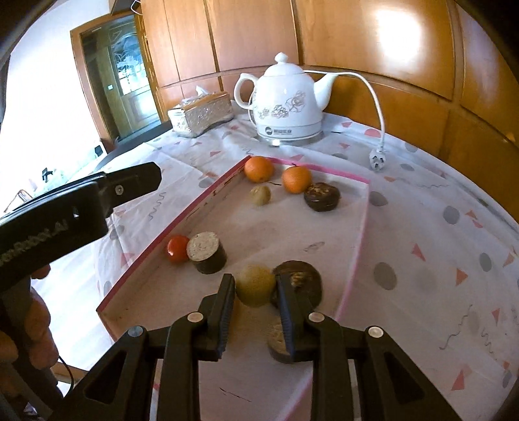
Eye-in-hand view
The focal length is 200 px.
Input: If the arm picks up the pale small fruit seen at x=260, y=195 and sets it down on the red tomato seen at x=177, y=248, is its sideways motion in the image rightward?
a) yes b) no
Output: b) no
Input: Turn this picture upside down. Is the dark disc then on the right or left of the red tomato seen at x=177, y=248?
a) right b) left
Output: b) left
Input: Would a depth camera at this viewpoint give the pale small fruit seen at x=260, y=195 a lesser depth reading than the dark disc?
a) no b) yes
Output: a) no
Input: If a box is put right beside the short round block seen at x=208, y=252 on its left-hand side in the picture, is it horizontally closer to the dark disc than the short round block seen at x=208, y=252 is?
a) yes b) no
Output: b) no
